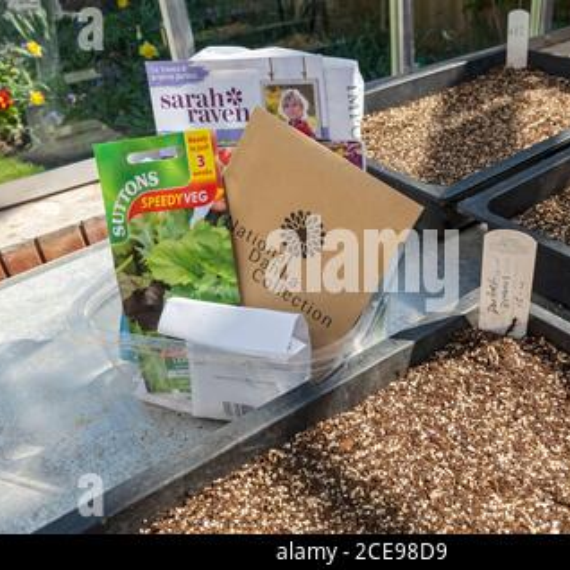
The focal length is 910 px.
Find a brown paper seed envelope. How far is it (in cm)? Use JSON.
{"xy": [294, 205], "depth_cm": 50.8}
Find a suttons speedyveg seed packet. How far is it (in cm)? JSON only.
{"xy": [165, 237], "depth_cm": 50.9}
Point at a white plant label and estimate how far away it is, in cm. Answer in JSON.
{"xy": [506, 282], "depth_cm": 52.7}
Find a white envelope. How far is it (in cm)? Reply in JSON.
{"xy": [237, 354], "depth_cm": 49.1}
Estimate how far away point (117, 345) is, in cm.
52.4
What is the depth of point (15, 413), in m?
0.565
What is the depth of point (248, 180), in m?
0.514
